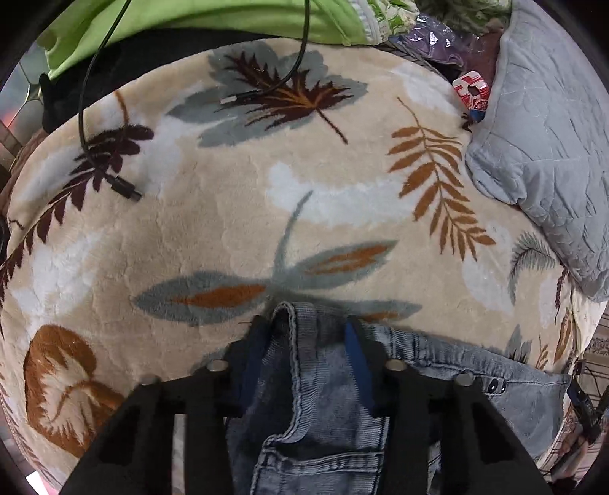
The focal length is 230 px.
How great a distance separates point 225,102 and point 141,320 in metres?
0.165

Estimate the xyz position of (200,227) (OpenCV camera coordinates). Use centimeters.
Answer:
(-6.1, -2.1, 13.0)

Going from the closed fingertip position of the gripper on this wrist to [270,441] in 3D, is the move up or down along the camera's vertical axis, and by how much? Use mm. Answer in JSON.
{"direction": "down", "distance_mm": 66}

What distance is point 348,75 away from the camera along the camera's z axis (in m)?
0.175

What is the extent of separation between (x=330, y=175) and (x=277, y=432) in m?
0.169

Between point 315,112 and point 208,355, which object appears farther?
point 315,112

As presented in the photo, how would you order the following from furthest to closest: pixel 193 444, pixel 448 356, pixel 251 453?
pixel 448 356 > pixel 251 453 > pixel 193 444

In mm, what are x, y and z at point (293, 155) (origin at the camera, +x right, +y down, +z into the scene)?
(-7, -75, 152)

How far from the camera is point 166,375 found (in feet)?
0.346

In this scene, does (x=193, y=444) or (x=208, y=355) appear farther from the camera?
(x=208, y=355)

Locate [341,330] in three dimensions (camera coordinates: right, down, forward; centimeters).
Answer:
(2.2, 3.9, 13.1)

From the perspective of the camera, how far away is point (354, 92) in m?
0.176

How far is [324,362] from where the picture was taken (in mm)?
122

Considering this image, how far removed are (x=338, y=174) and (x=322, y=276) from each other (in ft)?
0.243

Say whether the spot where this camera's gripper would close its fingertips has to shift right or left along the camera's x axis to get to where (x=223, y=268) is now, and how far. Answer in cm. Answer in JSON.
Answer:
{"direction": "left", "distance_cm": 4.5}

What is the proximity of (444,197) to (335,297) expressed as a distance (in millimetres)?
139

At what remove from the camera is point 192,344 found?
0.114 metres

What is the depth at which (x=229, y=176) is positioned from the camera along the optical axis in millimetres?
140

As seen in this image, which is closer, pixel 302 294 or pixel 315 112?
pixel 302 294

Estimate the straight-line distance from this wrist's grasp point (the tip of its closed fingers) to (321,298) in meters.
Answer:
0.018

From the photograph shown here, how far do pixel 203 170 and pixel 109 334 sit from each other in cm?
12.1

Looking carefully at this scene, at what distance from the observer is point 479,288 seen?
0.171m

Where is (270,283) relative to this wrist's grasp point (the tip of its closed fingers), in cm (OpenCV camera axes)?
(-1.8, -2.3, 0.2)

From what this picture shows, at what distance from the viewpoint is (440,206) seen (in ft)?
0.565

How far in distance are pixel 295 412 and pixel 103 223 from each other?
6.53 inches

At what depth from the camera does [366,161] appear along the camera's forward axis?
0.163 m

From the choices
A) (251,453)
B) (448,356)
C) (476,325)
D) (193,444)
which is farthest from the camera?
(476,325)
